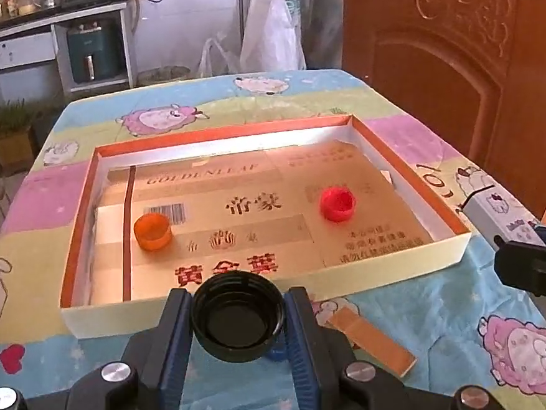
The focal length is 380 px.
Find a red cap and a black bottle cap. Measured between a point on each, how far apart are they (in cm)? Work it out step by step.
Red cap: at (338, 201), depth: about 33.1 cm
Black bottle cap: at (238, 311), depth: about 12.4 cm
Gap across the image: about 9.5 cm
Depth gap = 33.1 - 12.4 = 20.7 cm
Straight-line distance = sqrt(gap across the image^2 + depth gap^2) = sqrt(9.5^2 + 20.7^2) = 22.8 cm
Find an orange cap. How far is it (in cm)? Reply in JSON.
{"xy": [151, 232], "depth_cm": 29.7}
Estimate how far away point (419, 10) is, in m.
0.742
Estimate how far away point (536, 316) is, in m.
0.217
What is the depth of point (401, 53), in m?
0.867
